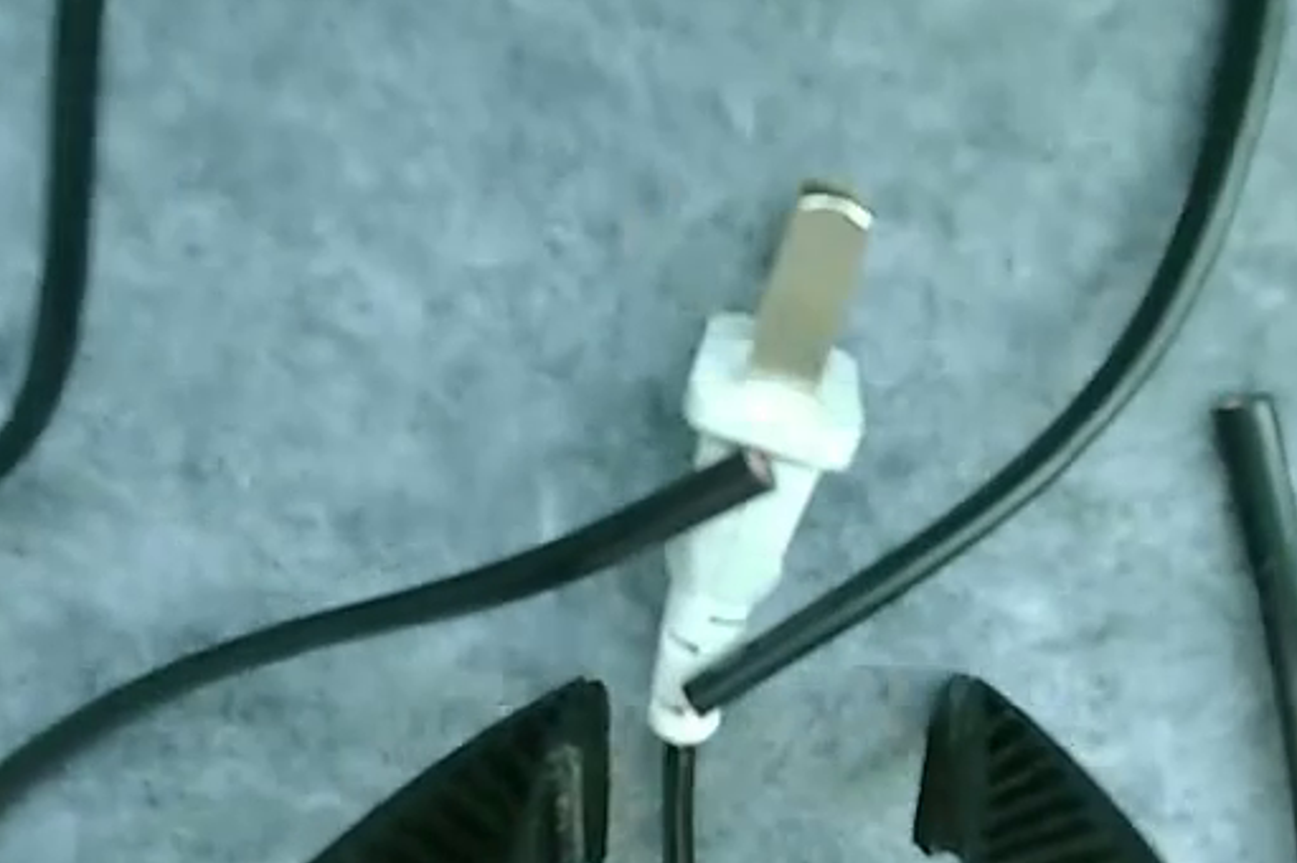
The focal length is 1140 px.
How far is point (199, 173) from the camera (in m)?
0.106
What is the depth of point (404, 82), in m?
0.103
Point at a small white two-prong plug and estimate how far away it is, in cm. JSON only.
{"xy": [762, 437], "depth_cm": 10.7}
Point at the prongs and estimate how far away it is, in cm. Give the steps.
Position in the image: (813, 288)
Edges: (778, 377), (841, 192)
Span in pixels = √((841 - 778)² + (377 - 192)²) = 195 px
Actual span ≈ 1.8 cm
Distance = focal length · actual span / span in pixels = 1140 · 1.8 / 195 = 10.5 cm
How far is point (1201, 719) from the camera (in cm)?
12.6
